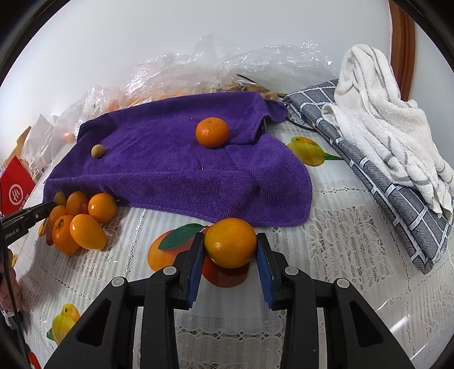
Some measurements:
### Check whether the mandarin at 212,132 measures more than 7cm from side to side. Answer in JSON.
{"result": false}

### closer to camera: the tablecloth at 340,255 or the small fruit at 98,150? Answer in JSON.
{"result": "tablecloth"}

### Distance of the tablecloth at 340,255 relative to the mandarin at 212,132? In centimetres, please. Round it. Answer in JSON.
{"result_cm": 18}

